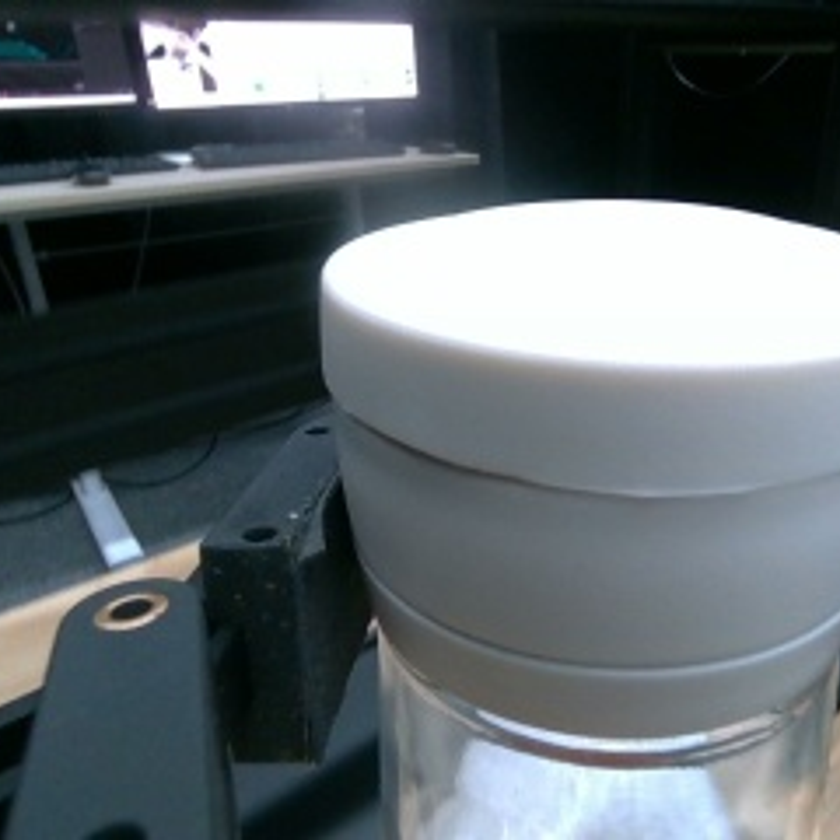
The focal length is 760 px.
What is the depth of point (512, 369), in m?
0.052
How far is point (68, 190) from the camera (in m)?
1.296
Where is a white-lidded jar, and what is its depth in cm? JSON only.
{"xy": [628, 526], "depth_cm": 5.5}
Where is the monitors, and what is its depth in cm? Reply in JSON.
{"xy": [274, 57], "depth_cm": 165.9}
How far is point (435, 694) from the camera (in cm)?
6.8
